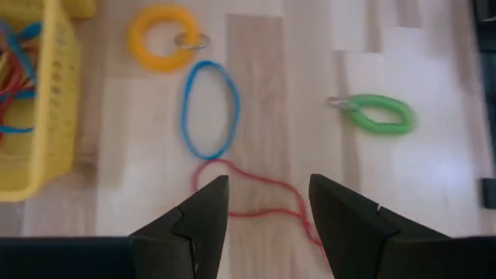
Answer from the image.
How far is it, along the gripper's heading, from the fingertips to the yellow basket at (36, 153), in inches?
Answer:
0.3 in
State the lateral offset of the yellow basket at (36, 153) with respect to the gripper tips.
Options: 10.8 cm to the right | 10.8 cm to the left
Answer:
10.8 cm to the left
